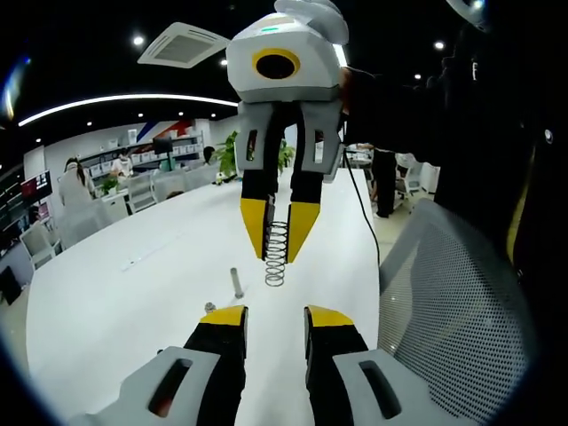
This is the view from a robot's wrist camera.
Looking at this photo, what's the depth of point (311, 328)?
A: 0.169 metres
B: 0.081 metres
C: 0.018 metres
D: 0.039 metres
B
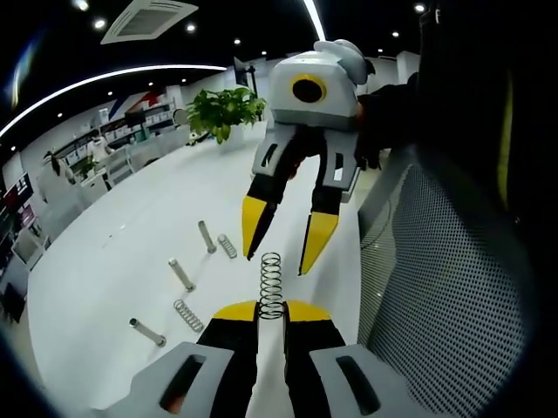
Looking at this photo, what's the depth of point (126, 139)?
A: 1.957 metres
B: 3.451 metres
B
